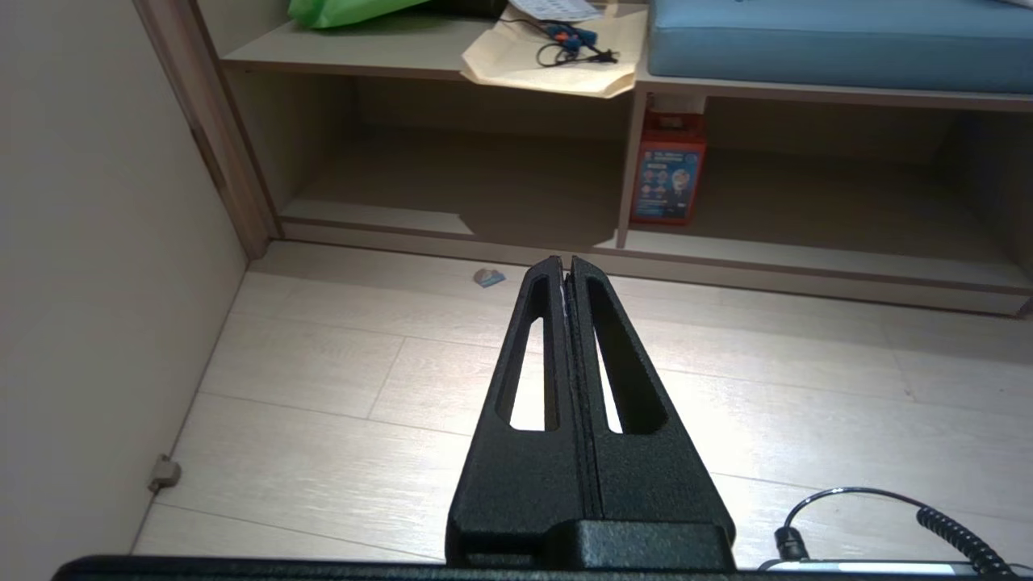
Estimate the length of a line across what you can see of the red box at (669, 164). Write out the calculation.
Physical size: about 23.1 cm
Edges: (661, 222), (677, 113)
Size in pixels = sqrt((677 - 661)^2 + (222 - 113)^2) = 110 px
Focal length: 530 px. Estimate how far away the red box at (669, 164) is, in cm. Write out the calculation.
Depth = focal length * physical size / size in pixels = 530 * 23.1 / 110 = 111.3 cm
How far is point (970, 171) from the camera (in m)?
1.21
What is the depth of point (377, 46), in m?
1.01
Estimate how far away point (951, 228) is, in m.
1.14
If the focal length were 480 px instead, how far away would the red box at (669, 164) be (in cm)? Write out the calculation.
Depth = focal length * physical size / size in pixels = 480 * 23.1 / 110 = 100.8 cm
